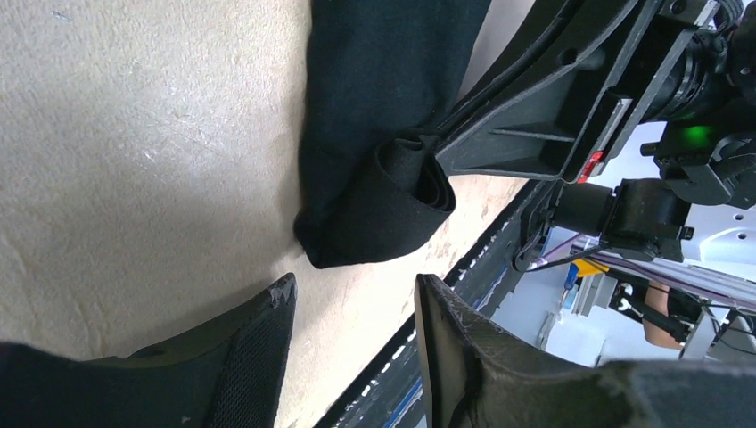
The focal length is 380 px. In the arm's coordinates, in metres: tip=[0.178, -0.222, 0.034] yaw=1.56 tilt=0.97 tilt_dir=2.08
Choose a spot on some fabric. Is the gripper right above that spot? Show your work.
Fabric: at (390, 48)
Where the gripper would land: (321, 263)
Gap right in the picture ≈ 0.036 m
Gap up in the picture ≈ 0.083 m
Picture right, in the arm's axes = (cos(yaw), sin(yaw)) = (cos(1.56), sin(1.56)) = (0.011, 1.000)
Picture up, in the arm's axes = (-sin(yaw), cos(yaw)) = (-1.000, 0.011)
Move = gap right × picture right + gap up × picture up = 0.036 × (0.011, 1.000) + 0.083 × (-1.000, 0.011) = (-0.083, 0.037) m
Goal = tip + move = (0.178, -0.222) + (-0.083, 0.037) = (0.095, -0.185) m
Length of the move = √((-0.083)² + 0.037²) = 0.091 m
Lined up (within 0.02 m)? 0.091 ≥ 0.02, so no
